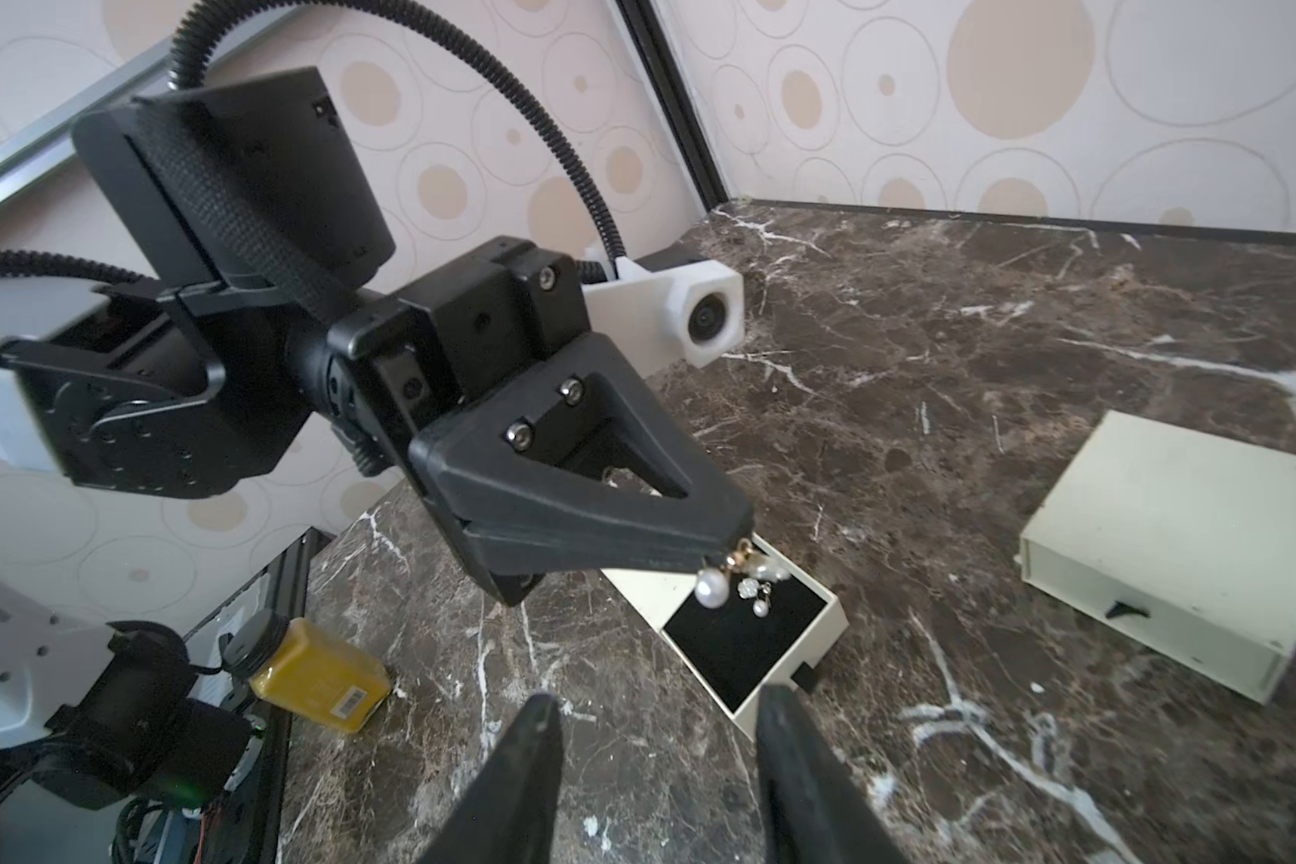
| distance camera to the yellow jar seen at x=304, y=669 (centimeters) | 36.0 |
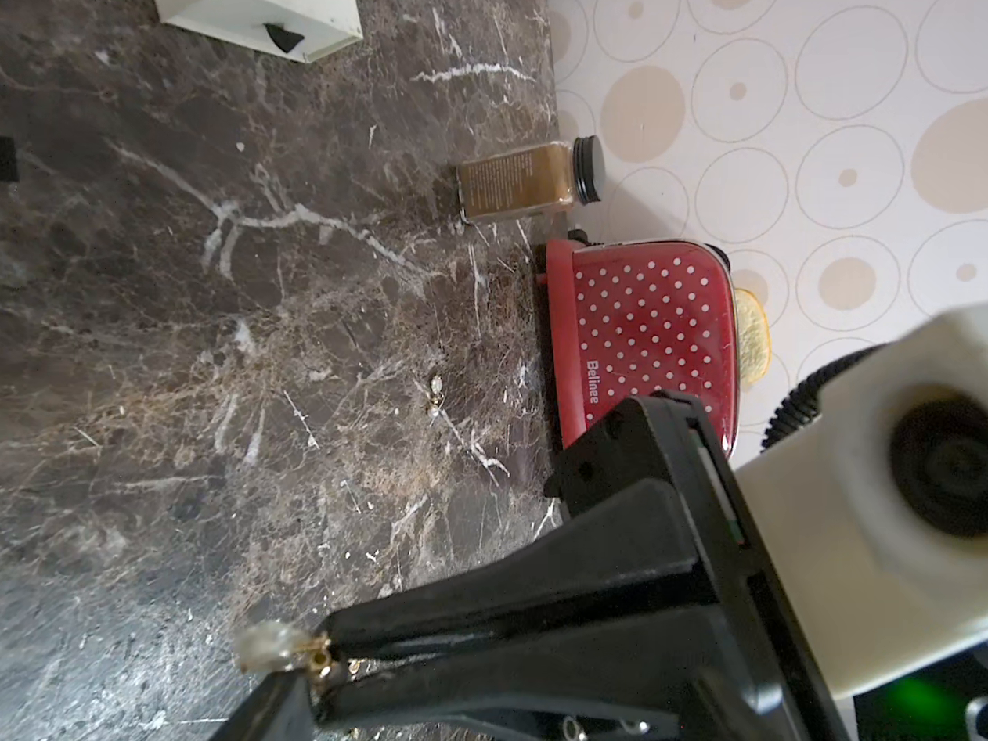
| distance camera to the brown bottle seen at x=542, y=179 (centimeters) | 37.6 |
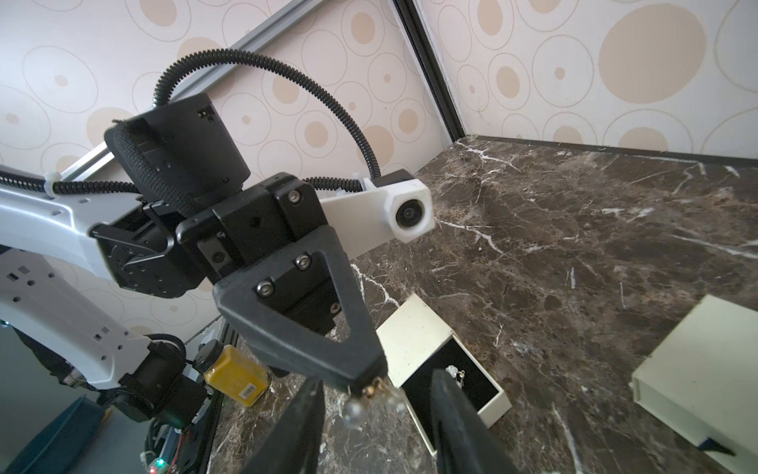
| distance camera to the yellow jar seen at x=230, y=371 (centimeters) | 38.5 |
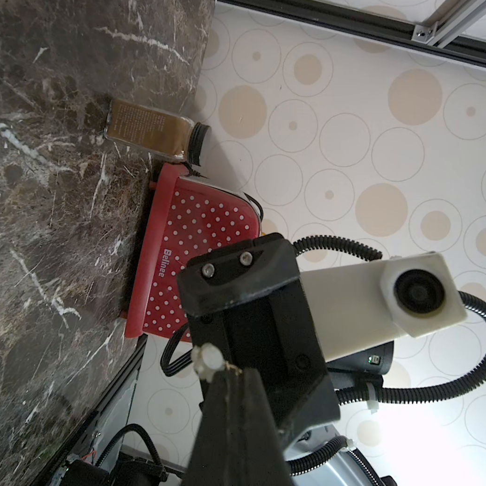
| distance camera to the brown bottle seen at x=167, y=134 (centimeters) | 32.1 |
